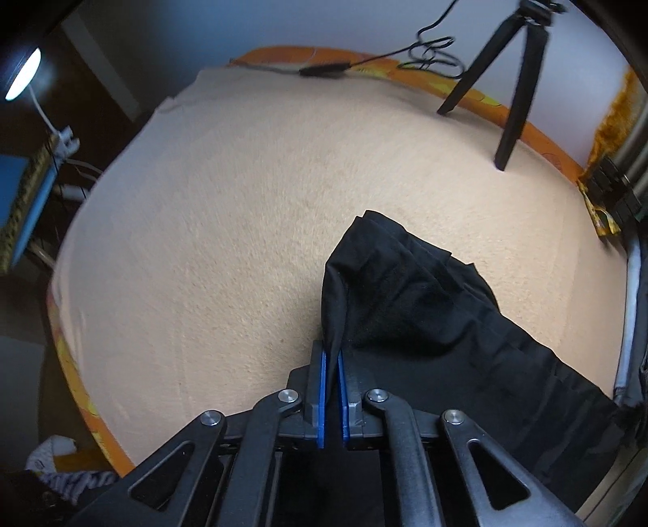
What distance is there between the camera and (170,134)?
25.4 centimetres

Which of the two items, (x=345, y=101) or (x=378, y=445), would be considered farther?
(x=345, y=101)

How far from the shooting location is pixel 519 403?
0.119 meters

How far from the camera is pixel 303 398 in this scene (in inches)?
3.17

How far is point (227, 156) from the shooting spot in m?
0.218

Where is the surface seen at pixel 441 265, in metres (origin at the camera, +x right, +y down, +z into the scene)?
(0.071, -0.008, 0.142)

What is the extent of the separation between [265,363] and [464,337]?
0.428 feet

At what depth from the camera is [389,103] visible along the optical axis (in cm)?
22.0

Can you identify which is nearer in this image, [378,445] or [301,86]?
[378,445]

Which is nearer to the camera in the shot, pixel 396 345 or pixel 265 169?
pixel 396 345

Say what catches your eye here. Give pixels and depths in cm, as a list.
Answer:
- dark pants [425,316]: 13.2 cm

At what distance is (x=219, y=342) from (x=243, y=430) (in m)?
0.111

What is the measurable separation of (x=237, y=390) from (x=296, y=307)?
0.073 m

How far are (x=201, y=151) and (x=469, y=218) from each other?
0.277 m

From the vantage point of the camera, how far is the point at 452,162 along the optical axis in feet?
0.622

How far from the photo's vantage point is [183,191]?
0.694 ft

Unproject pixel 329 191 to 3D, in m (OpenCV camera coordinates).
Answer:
(0.003, -0.069, 0.190)

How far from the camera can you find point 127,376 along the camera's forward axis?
163 mm
